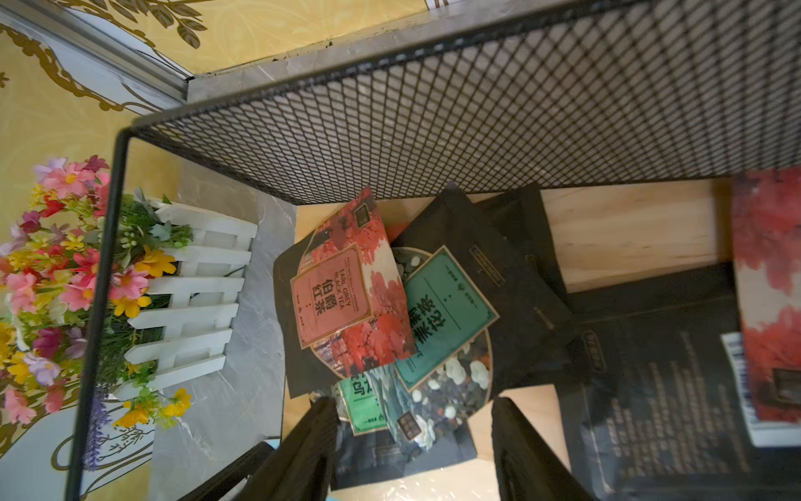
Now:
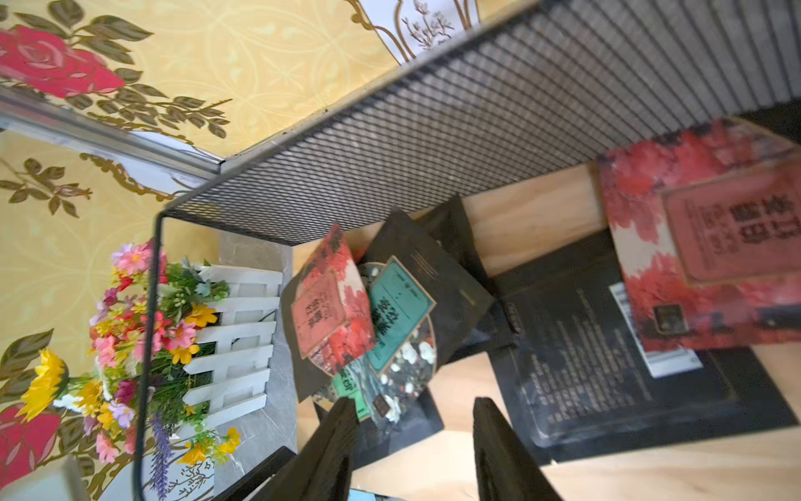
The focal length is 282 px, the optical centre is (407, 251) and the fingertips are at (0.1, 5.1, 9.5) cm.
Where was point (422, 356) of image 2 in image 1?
[473, 378]
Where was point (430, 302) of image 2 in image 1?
[492, 314]
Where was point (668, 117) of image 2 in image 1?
out of view
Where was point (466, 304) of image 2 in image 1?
[541, 327]
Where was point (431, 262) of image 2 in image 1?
[496, 264]
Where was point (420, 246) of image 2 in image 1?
[482, 241]
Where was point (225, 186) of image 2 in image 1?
[222, 115]
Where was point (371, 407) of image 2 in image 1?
[395, 425]
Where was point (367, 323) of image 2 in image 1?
[402, 325]
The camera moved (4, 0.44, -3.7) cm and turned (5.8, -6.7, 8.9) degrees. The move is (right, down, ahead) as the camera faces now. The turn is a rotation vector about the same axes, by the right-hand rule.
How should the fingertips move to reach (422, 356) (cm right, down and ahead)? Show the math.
Match in image 1: (473, 378)
Lens distortion: small
With the camera's turn undone = (473, 378) rotated by (-5.8, 6.7, -8.9) degrees = (537, 404)
Shift in x = 537 - 422 = 115 px
Pixels from centre = 537 - 407 = 130 px
Depth = (focal length * move right - pixels from centre * move ahead) / shift = (282 * 4 - 130 * (-3.7)) / 115 = (1128 - (-481)) / 115 = 1609 / 115 = 14.0 cm
Right of the camera ~ 0.7 cm
Down from the camera ~ 4.9 cm
Offset = (right, down, depth) - fingertips = (0.7, 4.9, 14.0) - (0.1, 5.1, 9.5) = (0.6, -0.2, 4.5) cm
Would the fingertips close on that exact spot? no
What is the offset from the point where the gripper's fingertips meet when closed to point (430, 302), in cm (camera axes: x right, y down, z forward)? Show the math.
Match in image 1: (492, 314)
Lens distortion: small
With the camera's turn undone = (492, 314) rotated by (-5.8, 6.7, -8.9) degrees = (544, 331)
Shift in x = 544 - 430 = 114 px
Pixels from centre = 544 - 407 = 137 px
Depth = (focal length * move right - pixels from centre * move ahead) / shift = (282 * 4 - 137 * (-3.7)) / 114 = (1128 - (-506.9)) / 114 = 1634.9 / 114 = 14.3 cm
Right of the camera ~ 1.2 cm
Down from the camera ~ 2.4 cm
Offset = (right, down, depth) - fingertips = (1.2, 2.4, 14.3) - (0.1, 5.1, 9.5) = (1.1, -2.7, 4.8) cm
Would the fingertips close on that exact spot? no
